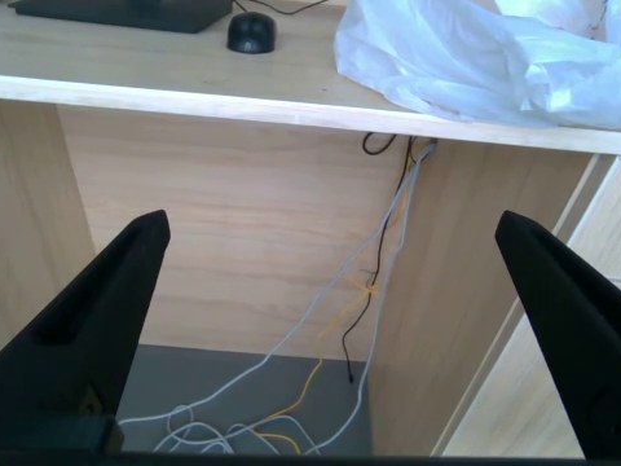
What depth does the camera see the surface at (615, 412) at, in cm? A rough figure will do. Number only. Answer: 8
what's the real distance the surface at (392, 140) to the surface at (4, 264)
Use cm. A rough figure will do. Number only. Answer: 71
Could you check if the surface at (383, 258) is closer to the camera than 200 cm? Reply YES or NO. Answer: YES
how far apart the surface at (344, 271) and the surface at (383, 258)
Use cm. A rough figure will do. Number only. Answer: 10
